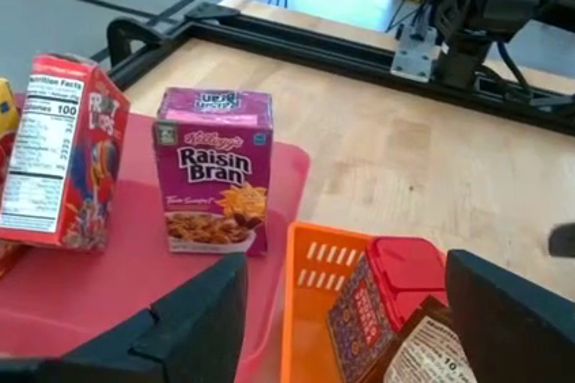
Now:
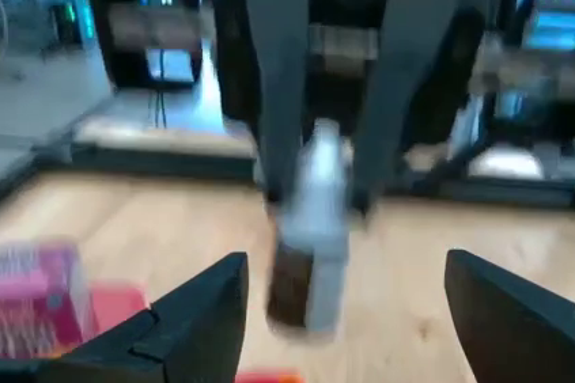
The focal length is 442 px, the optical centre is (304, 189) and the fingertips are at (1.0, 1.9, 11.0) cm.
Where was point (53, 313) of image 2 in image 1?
[255, 149]
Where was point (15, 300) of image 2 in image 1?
[230, 131]
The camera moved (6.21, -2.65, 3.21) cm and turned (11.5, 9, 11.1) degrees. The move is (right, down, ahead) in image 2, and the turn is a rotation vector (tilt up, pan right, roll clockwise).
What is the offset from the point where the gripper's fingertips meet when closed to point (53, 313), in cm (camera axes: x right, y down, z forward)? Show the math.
Same point in image 1: (255, 149)
Lens distortion: small
Corrected for the turn = (255, 149) rotated by (-11.5, -9, -11.1) degrees = (184, 255)
Disparity in x = 184 - 53 = 131 px
Pixels from centre = 184 - 304 = -120 px
Depth = (focal length * move right - pixels from centre * move ahead) / disparity = (442 * 6.21 - (-120) * 3.21) / 131 = (2744.82 - (-385.2)) / 131 = 3130.02 / 131 = 23.9 cm
Right of the camera = (x - centre x) * depth / focal length = (53 - 304) * 23.9 / 442 = -13.6 cm
Down from the camera = (y - centre y) * depth / focal length = (313 - 189) * 23.9 / 442 = 6.7 cm
From the fingertips = (right, down, depth) - fingertips = (-13.6, 6.7, 23.9) - (1.0, 1.9, 11.0) = (-14.6, 4.8, 12.9) cm
Between the fingers? no
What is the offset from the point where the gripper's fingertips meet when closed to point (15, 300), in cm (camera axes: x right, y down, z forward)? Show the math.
Same point in image 1: (230, 131)
Lens distortion: small
Corrected for the turn = (230, 131) rotated by (-11.5, -9, -11.1) degrees = (155, 242)
Disparity in x = 155 - 15 = 140 px
Pixels from centre = 155 - 304 = -149 px
Depth = (focal length * move right - pixels from centre * move ahead) / disparity = (442 * 6.21 - (-149) * 3.21) / 140 = (2744.82 - (-478.29)) / 140 = 3223.11 / 140 = 23.0 cm
Right of the camera ≈ -15.2 cm
Down from the camera ≈ 5.9 cm
From the fingertips = (right, down, depth) - fingertips = (-15.2, 5.9, 23.0) - (1.0, 1.9, 11.0) = (-16.2, 4.0, 12.0) cm
Between the fingers? no
